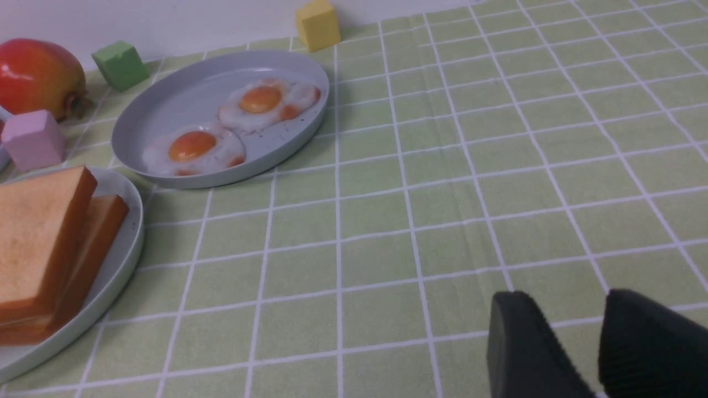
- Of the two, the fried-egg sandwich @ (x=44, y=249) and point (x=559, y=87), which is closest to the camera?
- Looks like the fried-egg sandwich @ (x=44, y=249).
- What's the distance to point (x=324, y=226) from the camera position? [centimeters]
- Roughly 33.0 cm from the viewpoint.
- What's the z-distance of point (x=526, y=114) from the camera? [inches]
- It's roughly 14.9 in from the lens.
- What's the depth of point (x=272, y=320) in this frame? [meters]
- Its depth is about 0.284 m.
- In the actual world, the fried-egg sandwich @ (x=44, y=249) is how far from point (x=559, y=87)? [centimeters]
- Close to 37.4 cm.
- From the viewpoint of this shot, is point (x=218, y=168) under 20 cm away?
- No
